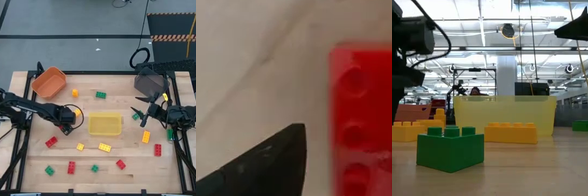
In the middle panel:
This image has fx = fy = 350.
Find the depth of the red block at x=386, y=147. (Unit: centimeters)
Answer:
9.3 cm
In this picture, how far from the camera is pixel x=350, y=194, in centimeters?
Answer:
10.0 cm
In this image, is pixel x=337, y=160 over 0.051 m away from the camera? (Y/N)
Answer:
Y
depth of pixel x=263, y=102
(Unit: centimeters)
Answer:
12.4 cm
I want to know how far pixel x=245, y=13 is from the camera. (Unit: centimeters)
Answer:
11.7 cm
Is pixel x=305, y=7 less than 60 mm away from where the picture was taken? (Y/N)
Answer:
N
